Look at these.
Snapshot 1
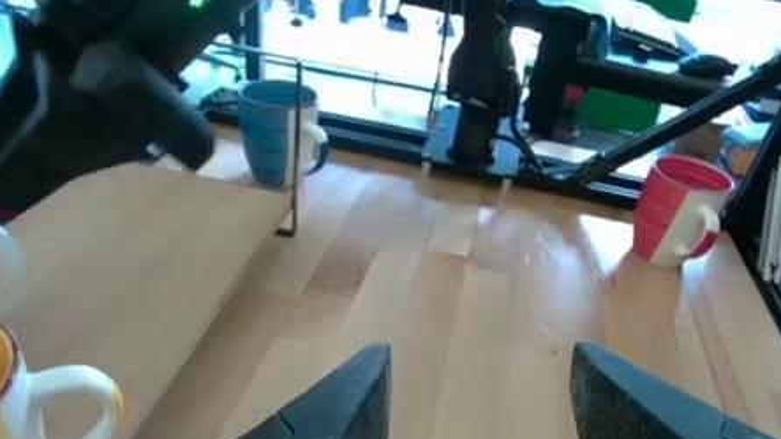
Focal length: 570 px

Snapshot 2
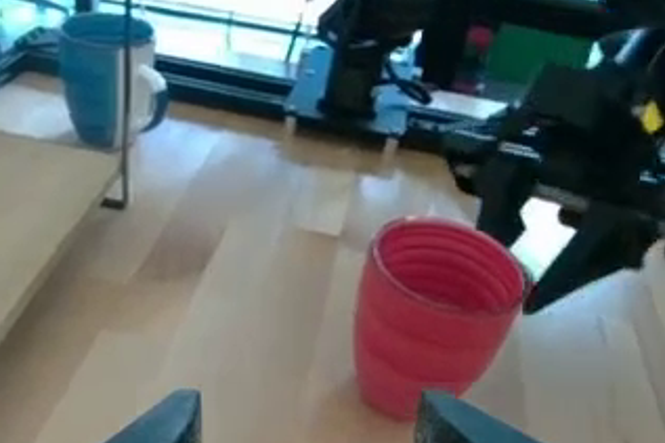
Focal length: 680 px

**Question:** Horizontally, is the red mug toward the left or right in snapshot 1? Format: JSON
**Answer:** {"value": "right"}

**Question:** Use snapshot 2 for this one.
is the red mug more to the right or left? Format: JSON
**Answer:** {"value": "right"}

